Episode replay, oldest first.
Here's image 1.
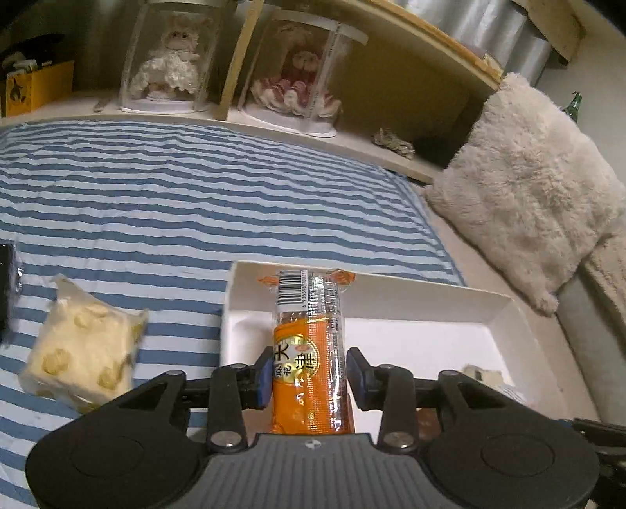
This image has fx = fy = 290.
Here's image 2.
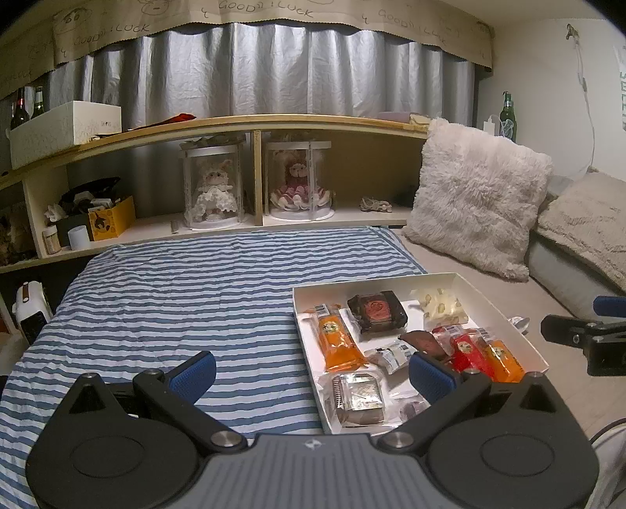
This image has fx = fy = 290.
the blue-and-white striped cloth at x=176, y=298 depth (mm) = 477
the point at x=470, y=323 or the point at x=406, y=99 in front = point at x=470, y=323
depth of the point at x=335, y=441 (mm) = 57
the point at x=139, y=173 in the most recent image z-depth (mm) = 833
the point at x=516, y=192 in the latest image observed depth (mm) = 560
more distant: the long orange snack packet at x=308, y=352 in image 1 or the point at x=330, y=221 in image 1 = point at x=330, y=221 in image 1
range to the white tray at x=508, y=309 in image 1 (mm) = 296
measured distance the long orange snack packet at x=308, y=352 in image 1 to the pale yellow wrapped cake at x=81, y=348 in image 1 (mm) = 131
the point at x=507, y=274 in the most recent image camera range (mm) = 613
